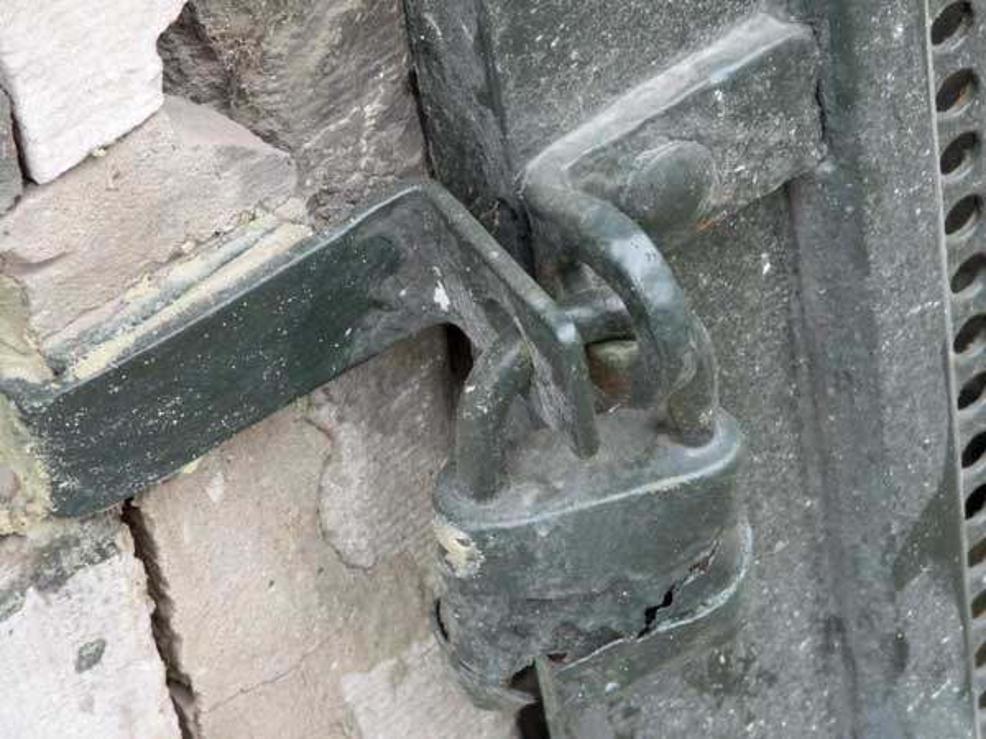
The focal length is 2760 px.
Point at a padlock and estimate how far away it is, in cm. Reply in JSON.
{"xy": [597, 509], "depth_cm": 44.6}
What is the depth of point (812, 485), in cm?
55.0
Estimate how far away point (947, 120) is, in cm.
52.6
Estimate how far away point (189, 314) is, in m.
0.448
